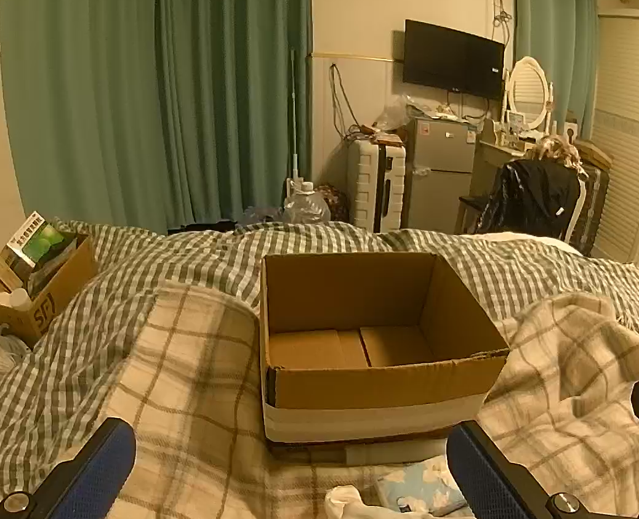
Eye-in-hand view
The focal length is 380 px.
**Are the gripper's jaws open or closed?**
They are open

**Find the distance between the spot at pixel <354, 221> and the camera. Answer in metres. Answer in a sentence.**
That's 2.17 m.

**Let me check the distance from the smaller cardboard box seen at <28, 287> to the blue tissue pack seen at <421, 487>. Answer in metres. Tell me briefly.**
Around 0.58 m, point to point.

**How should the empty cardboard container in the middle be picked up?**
Grip one of its upright walls gently so the cardboard doesn't crumple.

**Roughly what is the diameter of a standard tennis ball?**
About 6.7 centimetres

**Estimate the distance from the camera to the spot at pixel <521, 396>. Answer in metres. Answer in a sentence.**
I'd estimate 0.36 m.

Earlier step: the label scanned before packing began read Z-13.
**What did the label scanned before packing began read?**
Z-13

**Check whether the blue tissue pack seen at <421, 487> lies at a greater depth than the empty open cardboard box seen at <366, 348>.**
no

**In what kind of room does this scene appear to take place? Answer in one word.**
Bedroom

